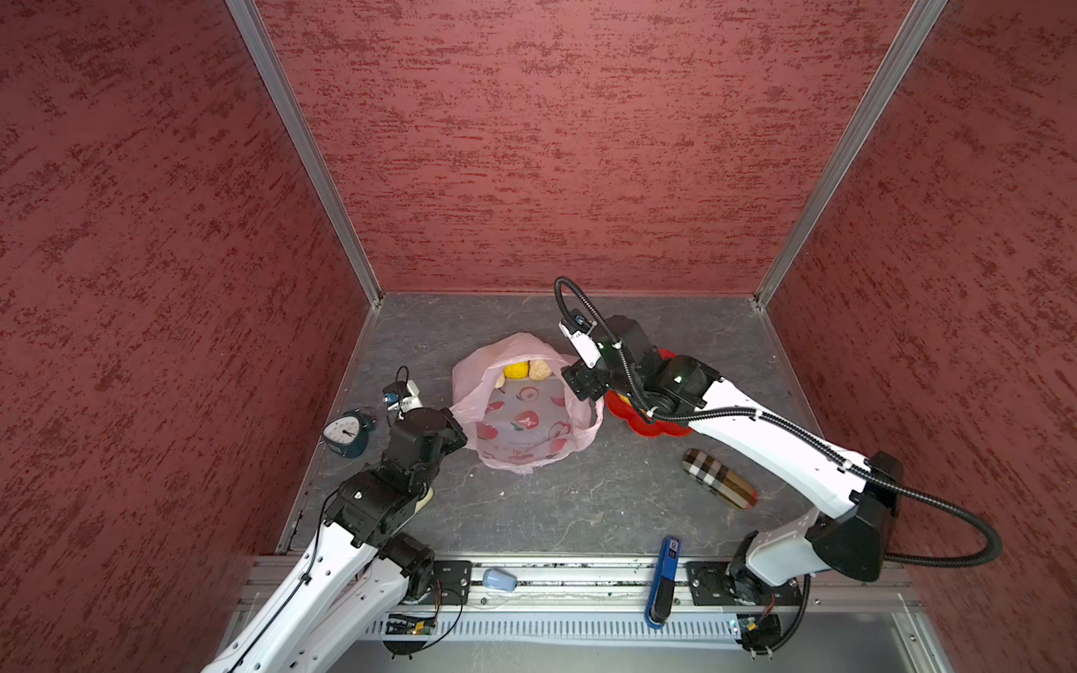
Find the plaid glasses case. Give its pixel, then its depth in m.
(733, 488), 0.842 m
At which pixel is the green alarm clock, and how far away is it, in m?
(346, 433), 0.899 m
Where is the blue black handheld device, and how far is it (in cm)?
(671, 546), 76.7 cm
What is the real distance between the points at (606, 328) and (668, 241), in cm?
69.3
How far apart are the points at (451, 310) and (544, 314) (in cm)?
27.7
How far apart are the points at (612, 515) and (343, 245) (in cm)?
95.8
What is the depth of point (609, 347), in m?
0.55
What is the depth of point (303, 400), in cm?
92.3
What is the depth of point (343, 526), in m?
0.48
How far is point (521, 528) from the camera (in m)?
0.82
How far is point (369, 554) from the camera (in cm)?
49.3
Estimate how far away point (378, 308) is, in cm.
122.8
